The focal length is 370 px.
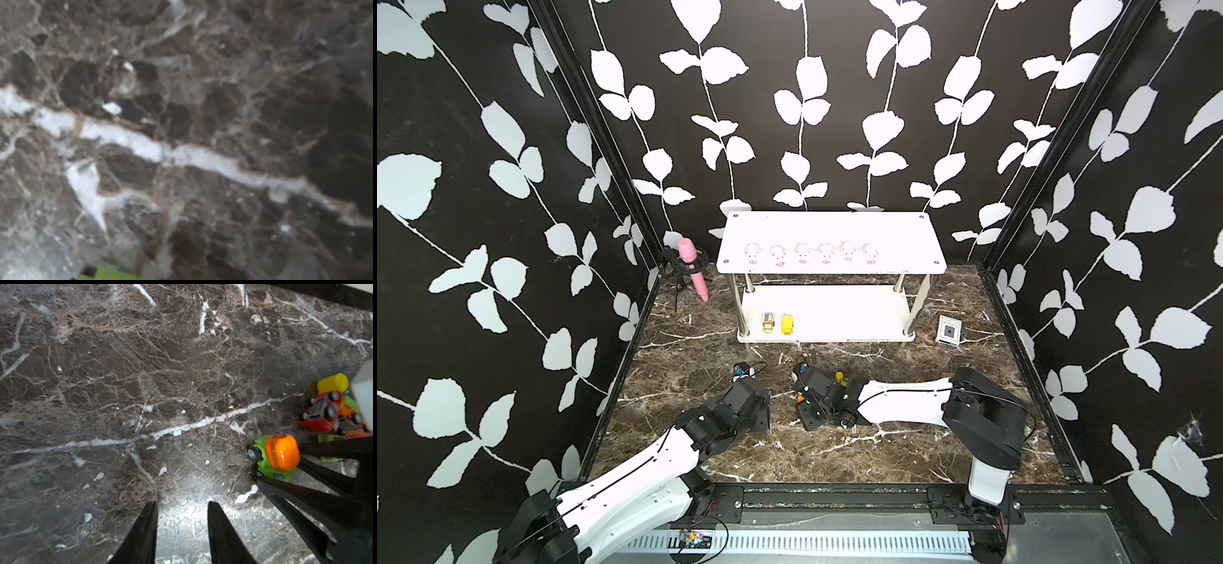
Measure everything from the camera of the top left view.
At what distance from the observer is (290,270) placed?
0.101 meters

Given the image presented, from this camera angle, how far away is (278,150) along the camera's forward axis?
0.105m

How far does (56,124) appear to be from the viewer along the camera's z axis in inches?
4.05

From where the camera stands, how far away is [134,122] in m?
0.104

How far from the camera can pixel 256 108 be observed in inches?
4.18

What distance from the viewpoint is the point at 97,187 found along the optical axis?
101 mm

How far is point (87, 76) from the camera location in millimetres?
105

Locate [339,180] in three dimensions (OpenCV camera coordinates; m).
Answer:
(0.037, 0.010, 0.105)

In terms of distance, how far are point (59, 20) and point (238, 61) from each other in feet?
0.171

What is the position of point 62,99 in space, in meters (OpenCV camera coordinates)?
(-0.036, -0.011, 0.104)

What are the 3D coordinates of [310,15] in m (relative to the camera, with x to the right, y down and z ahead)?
(0.030, -0.029, 0.110)

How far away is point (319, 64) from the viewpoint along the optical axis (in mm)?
109

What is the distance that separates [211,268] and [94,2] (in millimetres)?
77

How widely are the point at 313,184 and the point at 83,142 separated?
0.062 meters

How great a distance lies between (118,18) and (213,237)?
0.063 metres

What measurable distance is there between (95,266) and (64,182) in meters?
0.024

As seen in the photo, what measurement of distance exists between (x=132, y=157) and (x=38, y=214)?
0.031 meters

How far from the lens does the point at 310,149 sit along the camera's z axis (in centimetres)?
10.5
